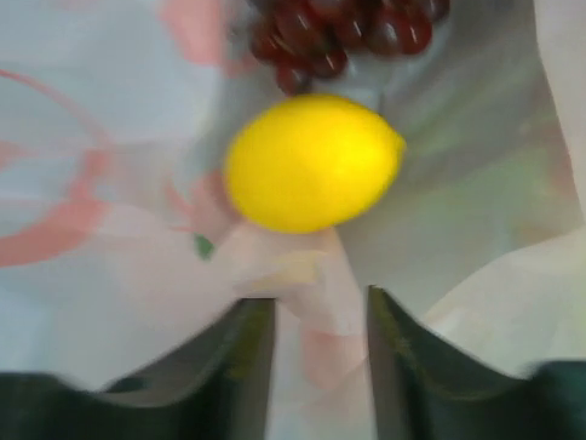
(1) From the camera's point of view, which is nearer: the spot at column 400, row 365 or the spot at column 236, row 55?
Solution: That's the spot at column 400, row 365.
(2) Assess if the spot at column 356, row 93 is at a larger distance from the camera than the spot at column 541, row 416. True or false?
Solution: true
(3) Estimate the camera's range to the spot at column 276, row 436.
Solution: Approximately 11.6 inches.
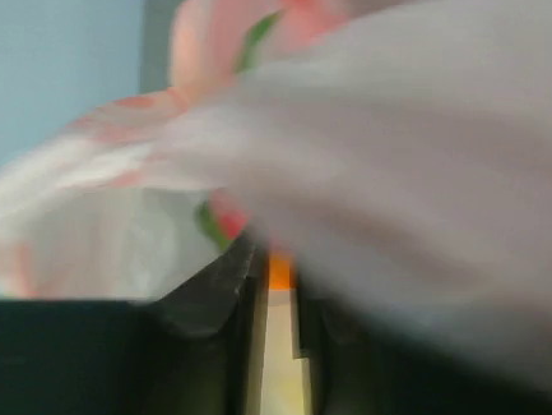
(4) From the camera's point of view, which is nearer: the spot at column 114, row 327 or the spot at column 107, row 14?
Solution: That's the spot at column 114, row 327.
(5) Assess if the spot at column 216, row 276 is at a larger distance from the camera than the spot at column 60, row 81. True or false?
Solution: false
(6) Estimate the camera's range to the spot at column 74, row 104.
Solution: Approximately 25.2 inches.
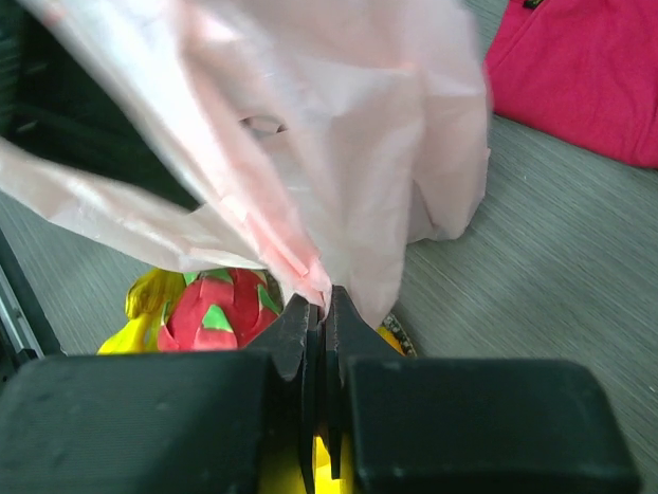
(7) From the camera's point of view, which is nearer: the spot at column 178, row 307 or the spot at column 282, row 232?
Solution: That's the spot at column 282, row 232.
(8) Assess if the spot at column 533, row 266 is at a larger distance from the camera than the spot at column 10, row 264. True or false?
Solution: false
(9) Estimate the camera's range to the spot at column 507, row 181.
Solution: Approximately 13.3 inches.
